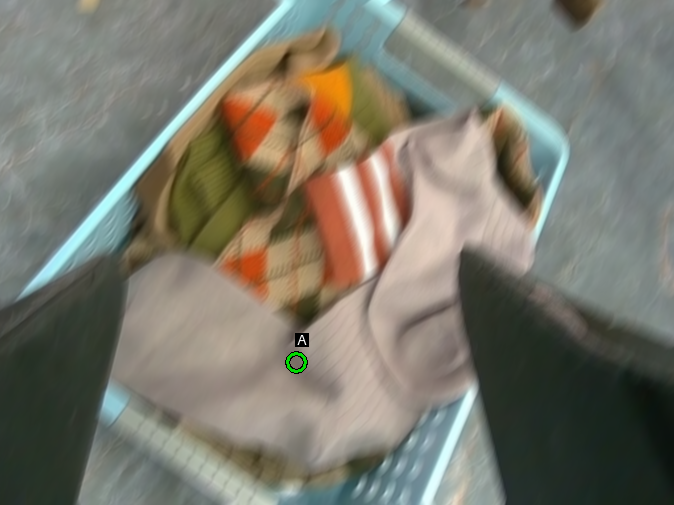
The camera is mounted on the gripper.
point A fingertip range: 16.8 cm
